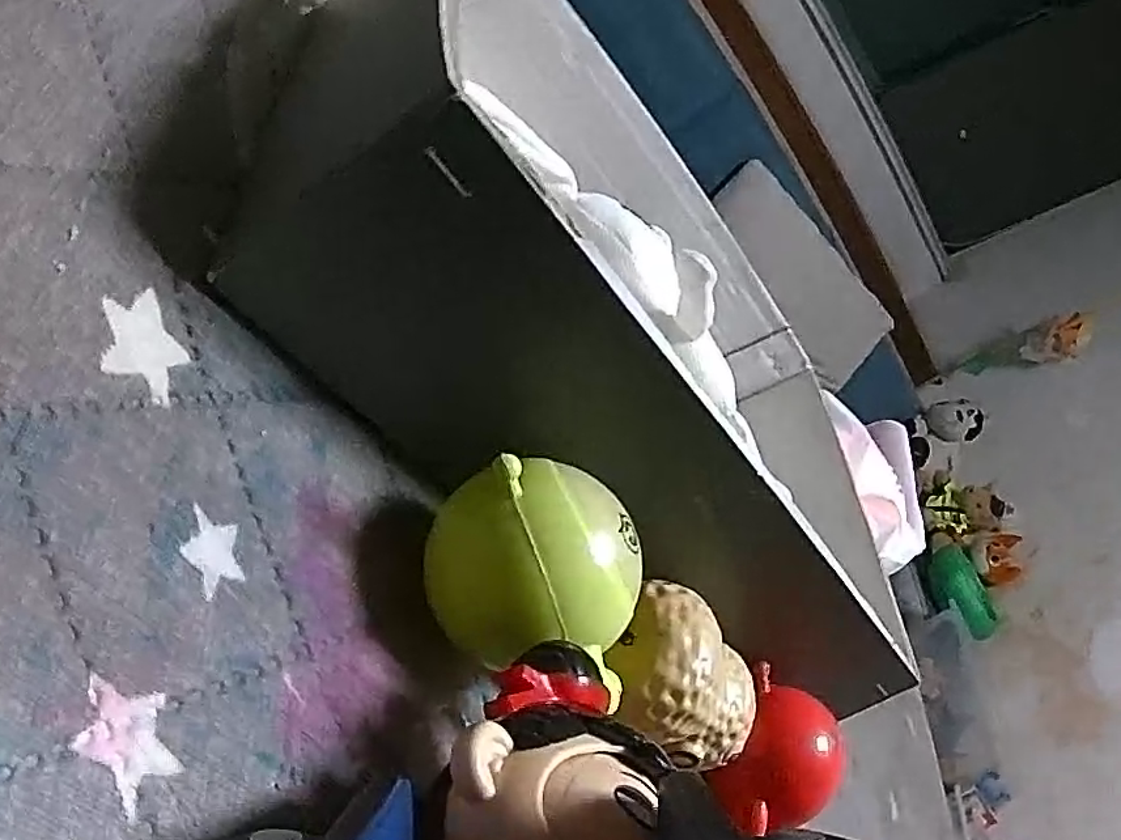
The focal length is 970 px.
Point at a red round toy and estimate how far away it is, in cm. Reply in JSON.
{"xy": [780, 780], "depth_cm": 30.0}
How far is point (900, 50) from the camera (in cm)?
249.8
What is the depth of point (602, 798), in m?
0.15
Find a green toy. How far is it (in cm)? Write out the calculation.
Position in the image: (533, 550)
Edge pixels: (424, 568), (640, 551)
Size in pixels = √((640 - 424)² + (568 - 551)²) = 217 px
Physical size ≈ 4.6 cm
Depth = focal length × physical size / size in pixels = 970 × 4.6 / 217 = 20.6 cm
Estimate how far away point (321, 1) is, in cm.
29.6
